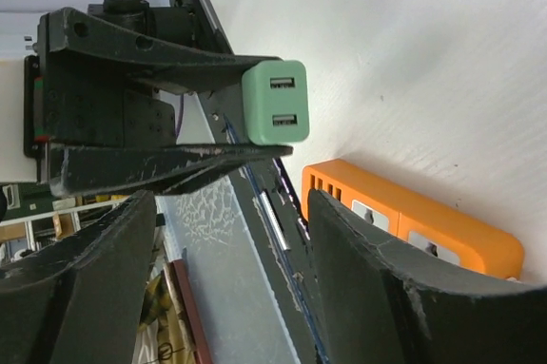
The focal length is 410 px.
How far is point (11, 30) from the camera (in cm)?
71.5
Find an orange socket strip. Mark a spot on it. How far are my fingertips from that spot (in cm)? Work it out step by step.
Where the fingertips would meet: pixel (229, 197), depth ≈ 15.0 cm
Orange socket strip: pixel (489, 251), depth ≈ 20.7 cm
Forward = object depth - fingertip depth = 20.7 - 15.0 = 5.7 cm
Right of the fingertips ≈ 13.1 cm
Down from the fingertips ≈ 3.4 cm
Total distance = √(forward² + right² + down²) = √(5.7² + 13.1² + 3.4²) = 14.7 cm
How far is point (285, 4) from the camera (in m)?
0.375
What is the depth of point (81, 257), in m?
0.085
